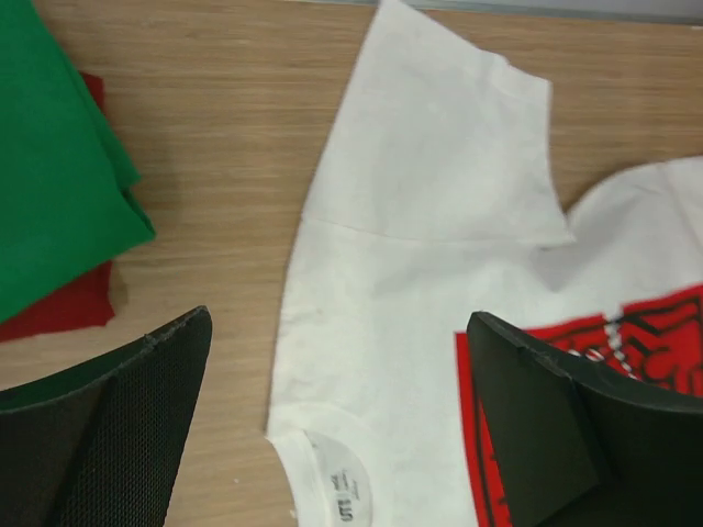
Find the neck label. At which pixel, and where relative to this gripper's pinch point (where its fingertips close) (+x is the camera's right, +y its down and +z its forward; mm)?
[343,490], offset (-5, 179, 227)

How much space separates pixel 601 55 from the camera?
410mm

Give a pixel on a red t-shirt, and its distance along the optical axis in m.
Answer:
[65,314], 0.301 m

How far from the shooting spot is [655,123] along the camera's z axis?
42.6 centimetres

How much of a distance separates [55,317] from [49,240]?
65mm

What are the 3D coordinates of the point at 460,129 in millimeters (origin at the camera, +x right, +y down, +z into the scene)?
(96, -122, 382)

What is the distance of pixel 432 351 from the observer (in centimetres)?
38.4

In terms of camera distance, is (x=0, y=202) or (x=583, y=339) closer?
(x=0, y=202)

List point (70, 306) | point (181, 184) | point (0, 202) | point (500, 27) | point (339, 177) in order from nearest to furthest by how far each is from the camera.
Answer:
1. point (0, 202)
2. point (70, 306)
3. point (181, 184)
4. point (339, 177)
5. point (500, 27)

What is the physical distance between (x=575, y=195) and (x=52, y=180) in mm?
425

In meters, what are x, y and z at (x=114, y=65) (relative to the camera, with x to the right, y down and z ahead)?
(-0.180, -0.152, 0.324)

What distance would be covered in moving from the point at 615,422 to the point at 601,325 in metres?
0.39

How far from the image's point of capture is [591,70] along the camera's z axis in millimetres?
409

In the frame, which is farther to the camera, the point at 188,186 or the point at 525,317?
the point at 525,317

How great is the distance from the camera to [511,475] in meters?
0.11

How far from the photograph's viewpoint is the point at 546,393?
93 mm

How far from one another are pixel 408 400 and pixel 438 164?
0.21m

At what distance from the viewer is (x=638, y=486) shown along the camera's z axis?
66 millimetres

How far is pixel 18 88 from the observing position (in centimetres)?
26.0

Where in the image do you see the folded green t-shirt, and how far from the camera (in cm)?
[55,166], 26.4 cm
